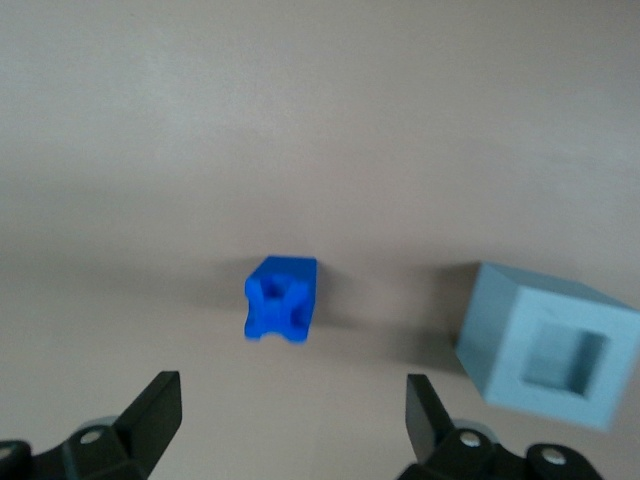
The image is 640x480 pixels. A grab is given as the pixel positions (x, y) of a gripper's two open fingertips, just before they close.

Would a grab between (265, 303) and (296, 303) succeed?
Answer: No

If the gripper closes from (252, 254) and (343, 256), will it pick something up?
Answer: No

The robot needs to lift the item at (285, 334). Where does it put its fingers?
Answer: [[236, 301], [325, 305]]

